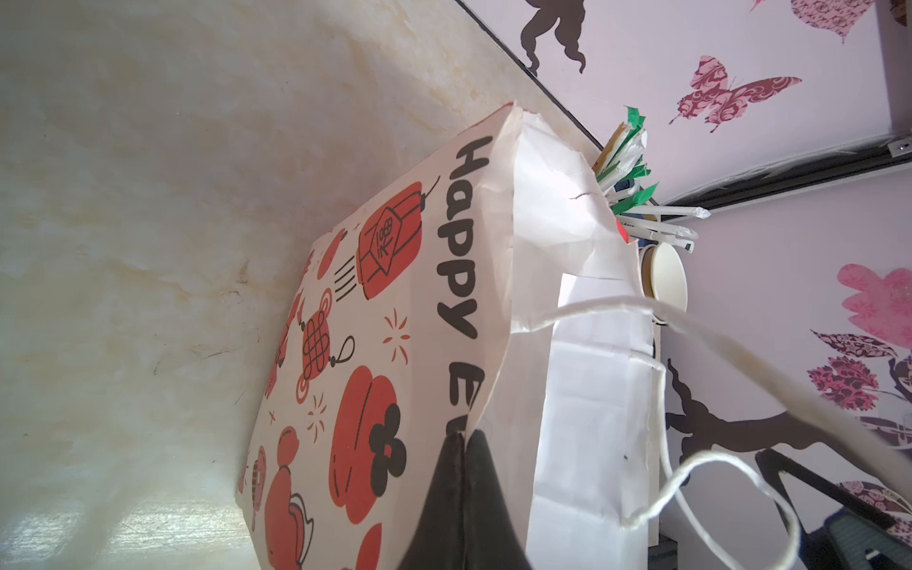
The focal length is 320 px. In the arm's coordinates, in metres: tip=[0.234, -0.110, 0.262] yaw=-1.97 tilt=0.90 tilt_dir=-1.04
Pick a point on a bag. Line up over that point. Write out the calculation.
Bag: pixel (451, 258)
Where the gripper would land: (440, 445)
Gap right in the picture ≈ 0.005 m
Gap up in the picture ≈ 0.060 m
Picture right, in the arm's axes = (cos(yaw), sin(yaw)) = (cos(-1.97), sin(-1.97)) = (-0.389, -0.921)
Picture up, in the arm's axes = (-sin(yaw), cos(yaw)) = (0.921, -0.389)
Move = gap right × picture right + gap up × picture up = 0.005 × (-0.389, -0.921) + 0.060 × (0.921, -0.389) = (0.053, -0.028) m
New position = tip + move = (0.234, -0.110) + (0.053, -0.028) = (0.287, -0.138) m
Distance to move = √(0.053² + (-0.028)²) = 0.060 m
Lined up before moving (within 0.02 m)? 0.060 ≥ 0.02, so no
